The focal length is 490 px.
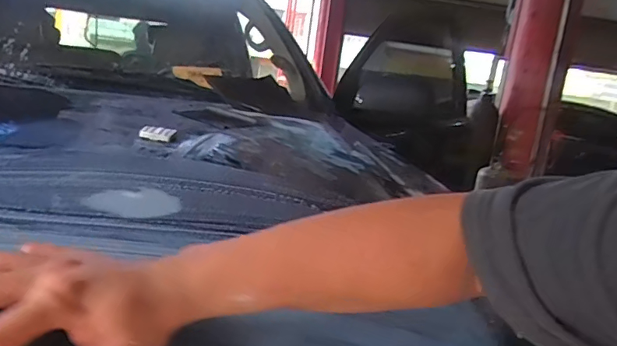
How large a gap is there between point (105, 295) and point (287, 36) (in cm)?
161.0

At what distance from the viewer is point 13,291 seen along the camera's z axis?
292mm

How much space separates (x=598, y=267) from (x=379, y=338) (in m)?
0.195

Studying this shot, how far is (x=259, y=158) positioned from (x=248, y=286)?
0.453 m

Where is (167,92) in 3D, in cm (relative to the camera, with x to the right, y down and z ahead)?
(-36.8, -20.7, 123.5)

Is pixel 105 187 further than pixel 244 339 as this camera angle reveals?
Yes

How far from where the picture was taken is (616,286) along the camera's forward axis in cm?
28.1

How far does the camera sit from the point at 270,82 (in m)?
1.504

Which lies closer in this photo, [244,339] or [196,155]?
[244,339]

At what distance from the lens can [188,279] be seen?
0.326m

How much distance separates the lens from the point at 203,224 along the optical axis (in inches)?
20.43

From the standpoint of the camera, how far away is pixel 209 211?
1.800 feet

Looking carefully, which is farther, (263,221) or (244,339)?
(263,221)

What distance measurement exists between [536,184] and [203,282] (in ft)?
0.810

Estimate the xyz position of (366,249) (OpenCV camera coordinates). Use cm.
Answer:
(4.1, 5.5, 35.4)

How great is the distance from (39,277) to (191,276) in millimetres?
97

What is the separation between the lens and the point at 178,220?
51.2 cm

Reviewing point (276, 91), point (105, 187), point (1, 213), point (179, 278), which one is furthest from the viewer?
point (276, 91)

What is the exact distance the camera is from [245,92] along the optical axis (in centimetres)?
143.8

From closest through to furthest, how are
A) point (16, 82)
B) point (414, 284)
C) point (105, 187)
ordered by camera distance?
1. point (414, 284)
2. point (105, 187)
3. point (16, 82)

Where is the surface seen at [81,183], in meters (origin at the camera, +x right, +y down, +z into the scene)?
(-0.265, 0.012, 0.547)

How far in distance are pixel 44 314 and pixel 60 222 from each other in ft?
0.670

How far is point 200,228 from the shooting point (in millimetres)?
509
